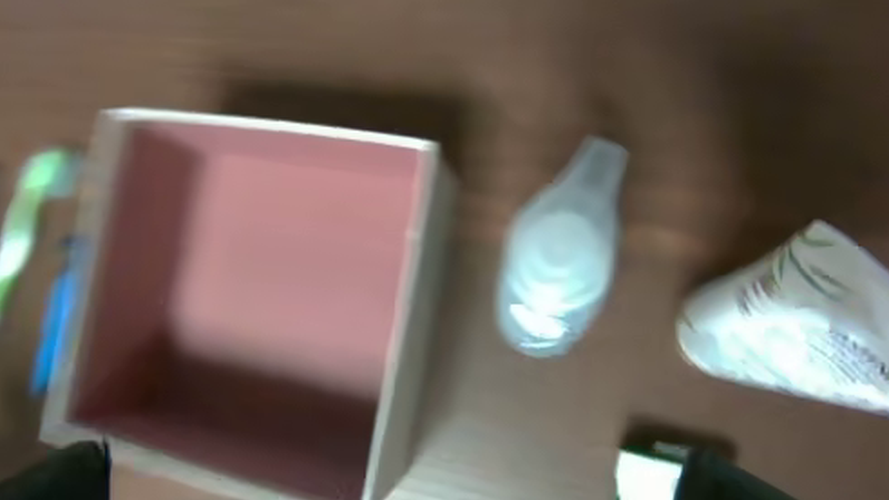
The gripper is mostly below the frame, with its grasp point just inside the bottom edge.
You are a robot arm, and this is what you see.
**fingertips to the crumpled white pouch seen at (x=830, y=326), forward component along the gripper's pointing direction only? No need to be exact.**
approx. 7 cm

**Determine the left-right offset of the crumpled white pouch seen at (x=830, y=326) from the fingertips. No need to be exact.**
13 cm to the right

